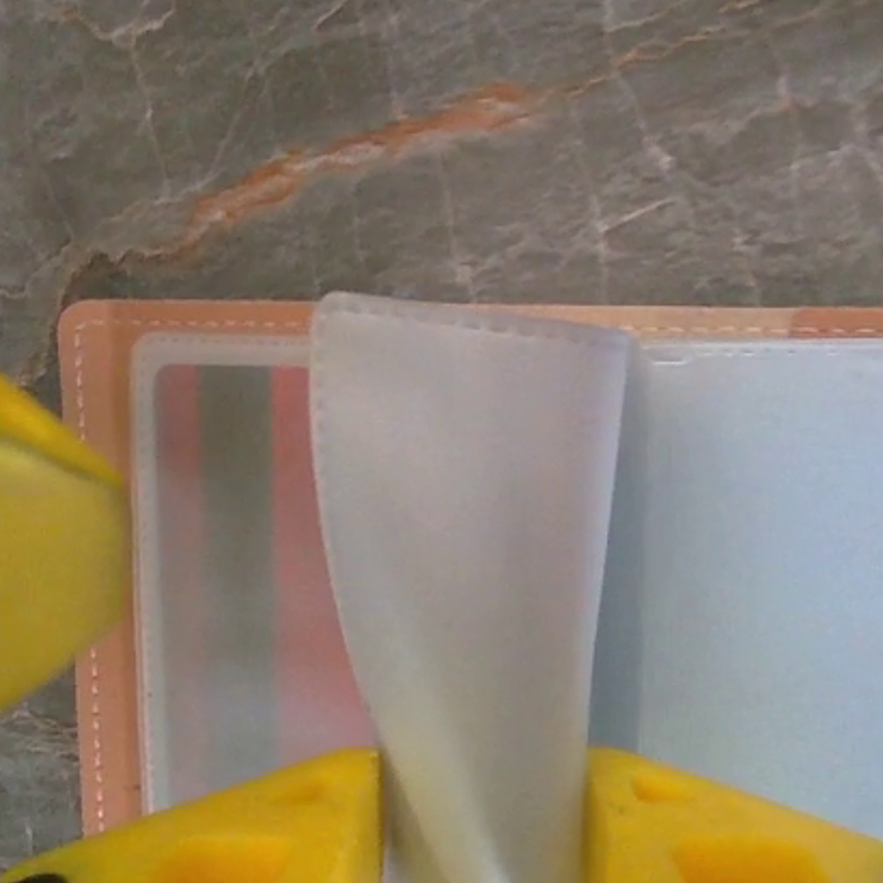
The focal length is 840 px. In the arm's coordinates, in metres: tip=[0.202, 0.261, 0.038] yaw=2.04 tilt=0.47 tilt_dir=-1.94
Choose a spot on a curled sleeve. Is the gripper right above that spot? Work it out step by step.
Curled sleeve: at (461, 520)
Spot straight below the gripper: (503, 757)
Offset right in the image ≈ -0.007 m
Offset up in the image ≈ 0.027 m
Image right, in the arm's axes = (cos(yaw), sin(yaw)) = (cos(2.04), sin(2.04)) = (-0.452, 0.892)
Image up, in the arm's axes = (-sin(yaw), cos(yaw)) = (-0.892, -0.452)
Move = offset right × image right + offset up × image up = -0.007 × (-0.452, 0.892) + 0.027 × (-0.892, -0.452) = (-0.021, -0.018) m
Target = tip + move = (0.202, 0.261) + (-0.021, -0.018) = (0.181, 0.243) m
Distance to move = √((-0.021)² + (-0.018)²) = 0.028 m
Lined up (within 0.02 m)? 0.028 ≥ 0.02, so no
